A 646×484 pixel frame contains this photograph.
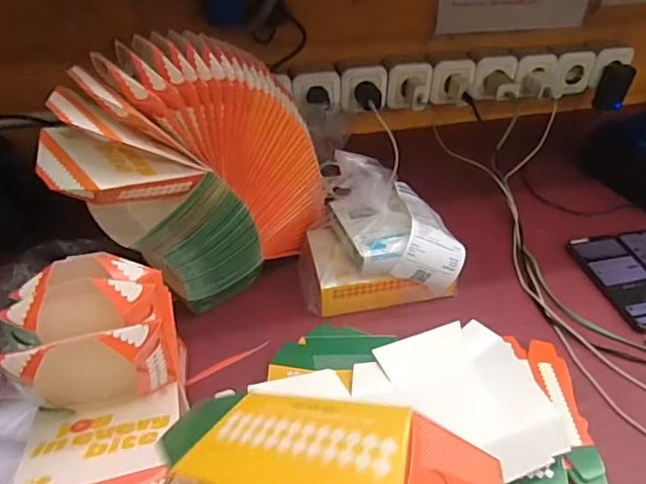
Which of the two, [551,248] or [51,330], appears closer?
[51,330]

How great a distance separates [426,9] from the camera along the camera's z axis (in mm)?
902

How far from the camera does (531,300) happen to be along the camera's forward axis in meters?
0.666

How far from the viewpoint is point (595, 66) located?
98.6 cm

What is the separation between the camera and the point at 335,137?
0.706m

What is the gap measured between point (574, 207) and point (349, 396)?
49.8cm

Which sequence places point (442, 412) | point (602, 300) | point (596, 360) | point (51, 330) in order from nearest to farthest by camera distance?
point (51, 330), point (442, 412), point (596, 360), point (602, 300)

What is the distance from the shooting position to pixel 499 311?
0.647 m

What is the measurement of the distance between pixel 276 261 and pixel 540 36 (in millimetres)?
701

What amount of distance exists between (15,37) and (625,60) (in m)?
1.072

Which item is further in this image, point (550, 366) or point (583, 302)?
point (583, 302)

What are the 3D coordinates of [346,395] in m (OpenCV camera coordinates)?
(0.026, 0.161, 0.541)

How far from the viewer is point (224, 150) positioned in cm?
54.1

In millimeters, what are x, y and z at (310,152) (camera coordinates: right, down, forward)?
(-13, -109, 632)

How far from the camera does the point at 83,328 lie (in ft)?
1.293

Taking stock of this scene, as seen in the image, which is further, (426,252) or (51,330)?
(426,252)

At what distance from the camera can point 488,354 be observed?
0.551 m

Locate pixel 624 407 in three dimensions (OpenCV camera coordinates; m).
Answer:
(0.330, 0.181, 0.544)

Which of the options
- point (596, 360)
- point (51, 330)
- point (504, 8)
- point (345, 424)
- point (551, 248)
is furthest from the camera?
point (504, 8)

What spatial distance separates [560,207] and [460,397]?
421mm

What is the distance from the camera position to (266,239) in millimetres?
668

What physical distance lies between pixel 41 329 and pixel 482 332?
42.6cm

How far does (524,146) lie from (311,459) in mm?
813
